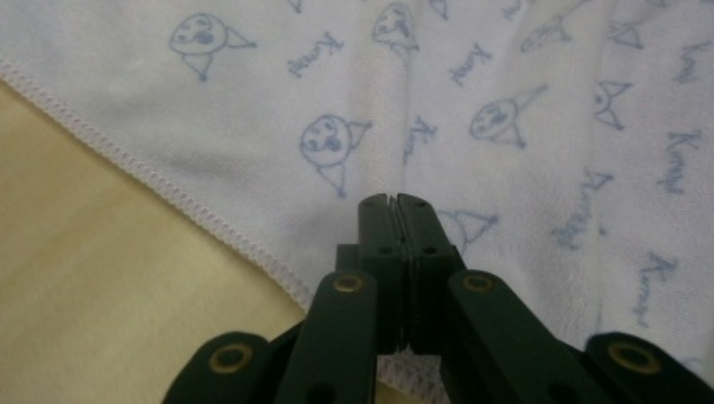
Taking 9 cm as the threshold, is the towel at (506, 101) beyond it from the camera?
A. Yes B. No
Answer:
A.
